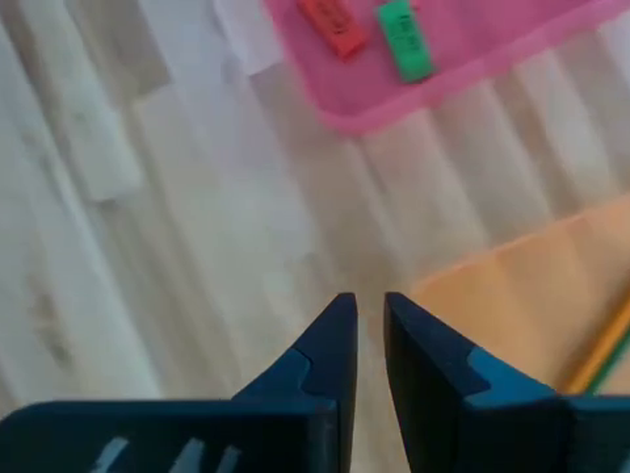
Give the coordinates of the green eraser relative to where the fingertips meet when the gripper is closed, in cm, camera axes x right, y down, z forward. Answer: 3.1, -14.0, 14.7
